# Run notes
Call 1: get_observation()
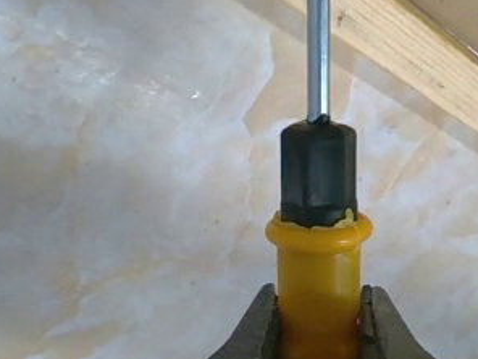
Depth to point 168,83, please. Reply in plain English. Point 168,83 sits about 0.181 m away.
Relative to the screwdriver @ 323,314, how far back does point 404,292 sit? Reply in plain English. About 0.146 m further away.
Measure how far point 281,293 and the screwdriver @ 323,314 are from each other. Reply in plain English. Just about 0.009 m.
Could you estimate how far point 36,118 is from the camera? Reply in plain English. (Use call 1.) Point 36,118 sits about 0.176 m away.
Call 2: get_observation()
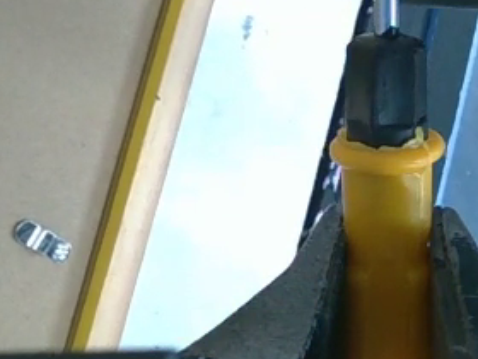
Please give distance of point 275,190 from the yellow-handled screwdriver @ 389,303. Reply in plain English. About 0.251 m apart.
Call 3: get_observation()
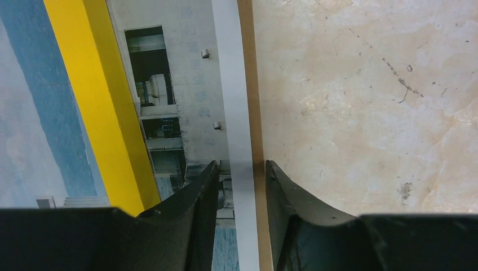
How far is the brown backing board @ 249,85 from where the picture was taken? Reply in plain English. The depth is 0.140 m.
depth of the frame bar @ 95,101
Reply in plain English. Approximately 0.127 m.
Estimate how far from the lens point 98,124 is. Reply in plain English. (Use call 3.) The depth is 0.130 m.
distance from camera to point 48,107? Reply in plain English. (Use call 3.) Depth: 0.150 m.
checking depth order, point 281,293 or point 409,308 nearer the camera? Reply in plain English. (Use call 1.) The closer one is point 281,293.
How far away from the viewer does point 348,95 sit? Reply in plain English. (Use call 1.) About 0.199 m from the camera.
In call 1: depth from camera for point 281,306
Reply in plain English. Around 0.125 m.
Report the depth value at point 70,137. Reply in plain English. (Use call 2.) Close to 0.275 m.
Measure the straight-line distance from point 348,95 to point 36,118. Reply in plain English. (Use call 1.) roughly 0.083 m
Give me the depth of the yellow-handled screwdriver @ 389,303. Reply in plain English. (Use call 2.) It's roughly 0.124 m from the lens.
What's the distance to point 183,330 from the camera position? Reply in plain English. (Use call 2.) Point 183,330 sits about 0.346 m away.
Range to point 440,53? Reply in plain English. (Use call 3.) It's 0.130 m away.
